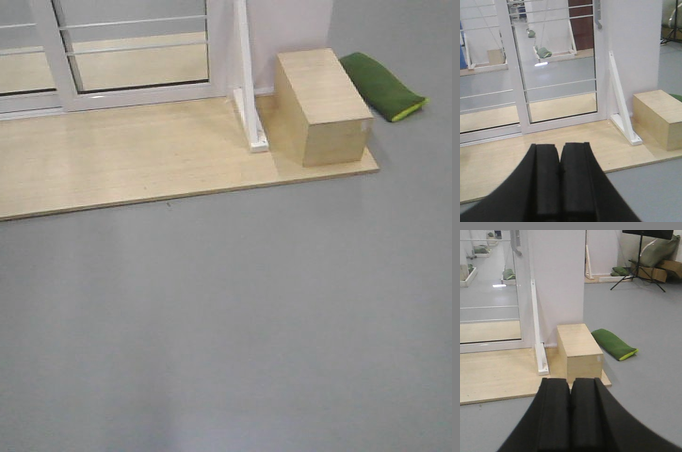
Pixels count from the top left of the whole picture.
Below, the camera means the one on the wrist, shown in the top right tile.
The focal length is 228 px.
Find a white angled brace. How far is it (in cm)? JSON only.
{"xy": [622, 106], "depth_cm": 166.3}
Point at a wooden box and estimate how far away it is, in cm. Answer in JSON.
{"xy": [668, 118], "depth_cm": 144.1}
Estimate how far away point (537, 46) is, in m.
1.655
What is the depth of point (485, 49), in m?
1.613
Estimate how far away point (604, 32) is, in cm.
170.0
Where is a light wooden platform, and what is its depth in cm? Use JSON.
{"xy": [509, 157], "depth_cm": 161.1}
